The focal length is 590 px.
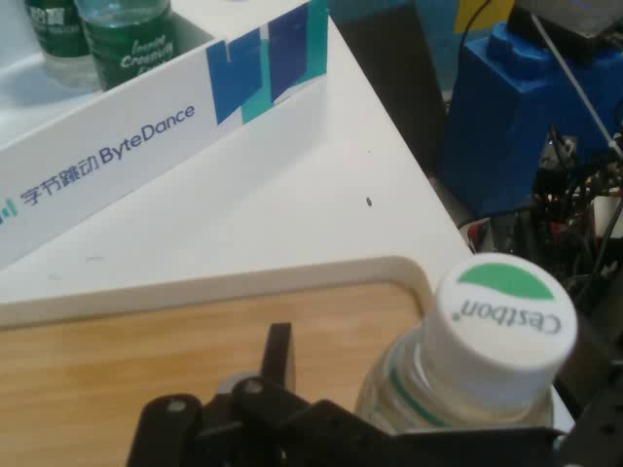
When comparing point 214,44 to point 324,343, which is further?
point 214,44

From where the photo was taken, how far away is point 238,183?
42.3cm

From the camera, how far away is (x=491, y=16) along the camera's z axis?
127.7cm

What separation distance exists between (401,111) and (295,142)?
75.8cm

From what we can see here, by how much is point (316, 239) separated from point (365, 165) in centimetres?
8.1

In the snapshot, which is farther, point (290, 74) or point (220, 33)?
point (290, 74)

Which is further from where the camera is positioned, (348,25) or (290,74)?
(348,25)

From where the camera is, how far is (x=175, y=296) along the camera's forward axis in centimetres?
35.6

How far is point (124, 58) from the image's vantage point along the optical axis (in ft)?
1.29

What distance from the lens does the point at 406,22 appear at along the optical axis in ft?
3.82

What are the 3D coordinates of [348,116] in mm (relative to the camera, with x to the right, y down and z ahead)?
(29, -94, 476)

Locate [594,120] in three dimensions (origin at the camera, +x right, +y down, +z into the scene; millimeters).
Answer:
(472, -189, 996)

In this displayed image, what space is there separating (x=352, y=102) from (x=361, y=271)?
0.583ft

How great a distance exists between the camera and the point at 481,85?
994 millimetres

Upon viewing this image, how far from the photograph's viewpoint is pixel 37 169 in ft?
1.14

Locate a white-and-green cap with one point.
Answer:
(503, 313)

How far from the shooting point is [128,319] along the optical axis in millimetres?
348

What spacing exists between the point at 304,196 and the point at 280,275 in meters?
0.08
